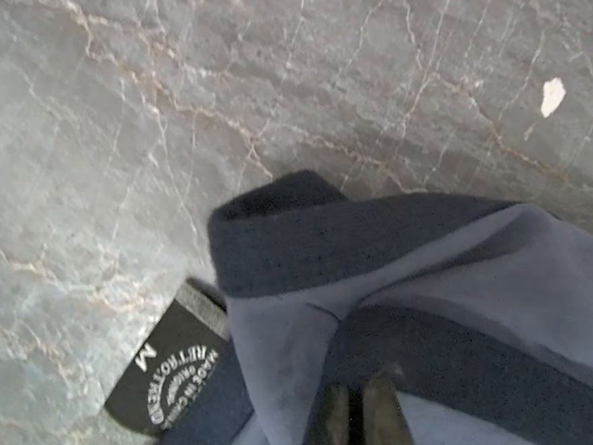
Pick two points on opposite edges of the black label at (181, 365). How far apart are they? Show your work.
Physical span: about 2.0 cm
Endpoints: (144, 341), (205, 381)
Span in the image = sqrt((205 - 144)^2 + (381 - 341)^2) = 73 px
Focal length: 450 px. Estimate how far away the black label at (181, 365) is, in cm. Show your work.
Depth = focal length * physical span / span in the image = 450 * 2.0 / 73 = 12.3 cm
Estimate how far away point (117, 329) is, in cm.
13.0
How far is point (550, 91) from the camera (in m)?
0.129
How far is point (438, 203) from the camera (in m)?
0.122
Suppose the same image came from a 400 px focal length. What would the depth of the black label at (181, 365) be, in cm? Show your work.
Depth = focal length * physical span / span in the image = 400 * 2.0 / 73 = 11.0 cm
